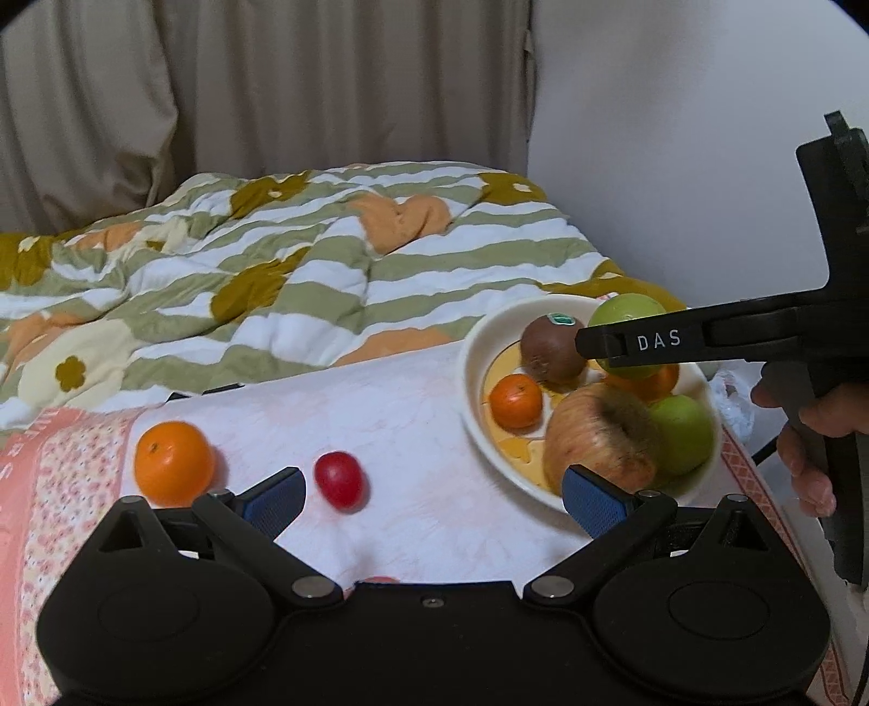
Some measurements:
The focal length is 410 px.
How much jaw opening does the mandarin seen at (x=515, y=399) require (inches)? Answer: 1.5 inches
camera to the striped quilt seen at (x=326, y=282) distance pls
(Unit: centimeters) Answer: 61.5 centimeters
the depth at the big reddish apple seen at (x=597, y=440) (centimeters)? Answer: 19.3 centimeters
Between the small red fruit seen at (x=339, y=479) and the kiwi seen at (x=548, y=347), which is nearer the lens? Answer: the small red fruit
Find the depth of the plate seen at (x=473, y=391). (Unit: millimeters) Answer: 271 millimeters
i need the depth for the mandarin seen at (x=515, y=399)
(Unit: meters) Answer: 0.254 meters
